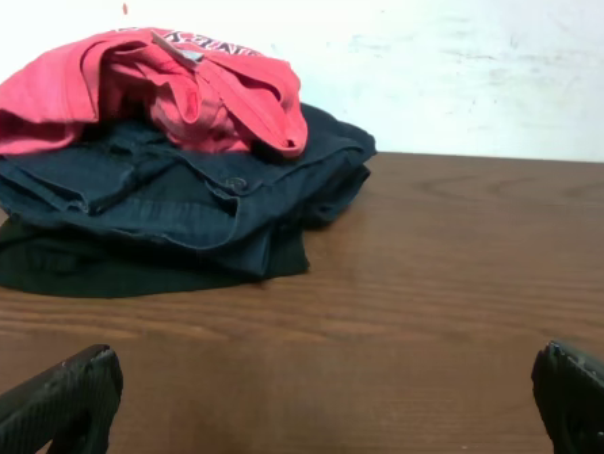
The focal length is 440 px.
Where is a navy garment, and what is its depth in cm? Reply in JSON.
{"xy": [129, 187], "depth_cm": 30.2}
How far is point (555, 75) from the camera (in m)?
0.585
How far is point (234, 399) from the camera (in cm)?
27.5
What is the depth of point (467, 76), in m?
0.580
